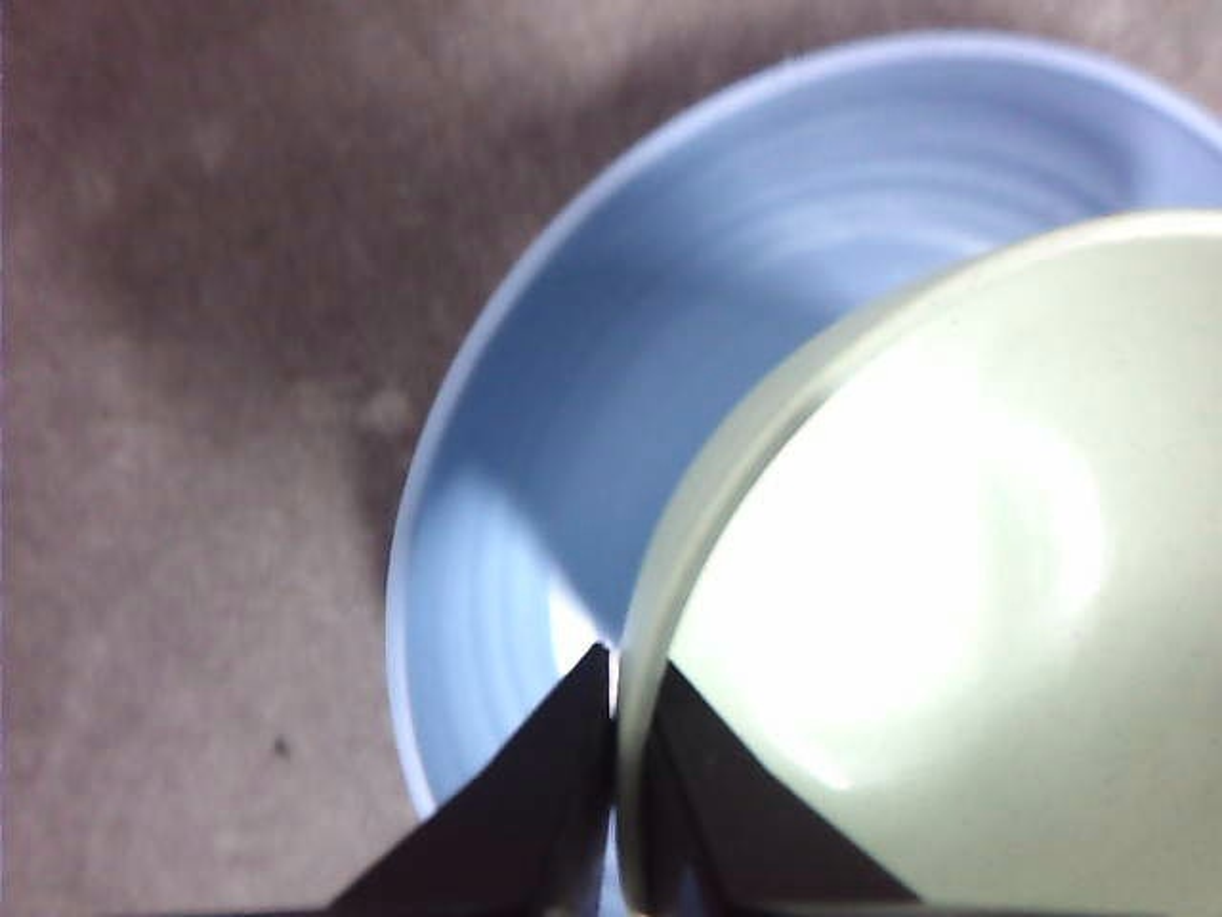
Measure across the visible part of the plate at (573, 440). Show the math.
Real span ≈ 15.4 cm
Opposite edges: (388, 589), (1085, 57)
Span in the image = √((1085 - 388)² + (589 - 57)²) = 877 px
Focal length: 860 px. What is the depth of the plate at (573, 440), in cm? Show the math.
Depth = focal length × real span / span in the image = 860 × 15.4 / 877 = 15.1 cm
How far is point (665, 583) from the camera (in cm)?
9.5
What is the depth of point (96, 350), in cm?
15.0
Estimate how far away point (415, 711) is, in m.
0.15
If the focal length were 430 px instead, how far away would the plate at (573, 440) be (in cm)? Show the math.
Depth = focal length × real span / span in the image = 430 × 15.4 / 877 = 7.6 cm
